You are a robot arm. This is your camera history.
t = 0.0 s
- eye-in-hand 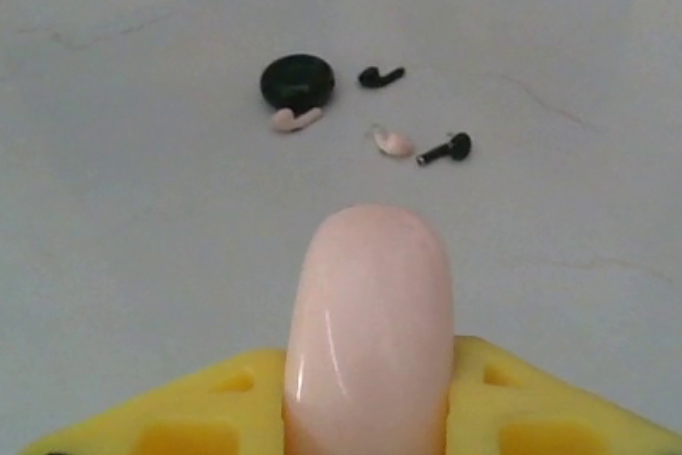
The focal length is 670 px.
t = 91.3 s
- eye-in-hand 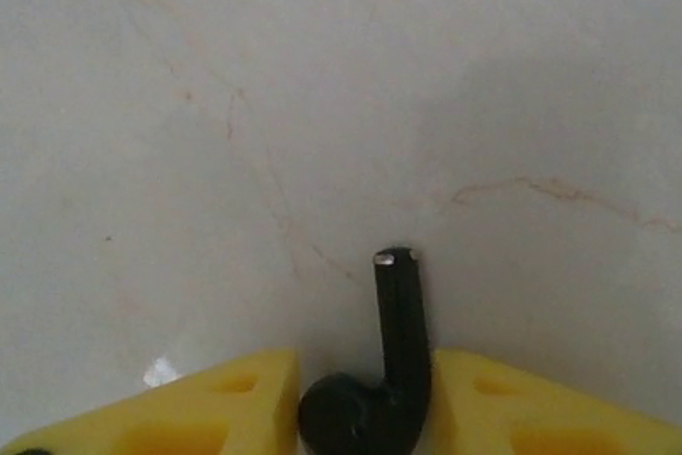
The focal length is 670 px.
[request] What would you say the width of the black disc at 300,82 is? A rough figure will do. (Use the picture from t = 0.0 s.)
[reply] 48 mm
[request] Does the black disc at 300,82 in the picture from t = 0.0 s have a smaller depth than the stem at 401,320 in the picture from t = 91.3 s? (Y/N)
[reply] N
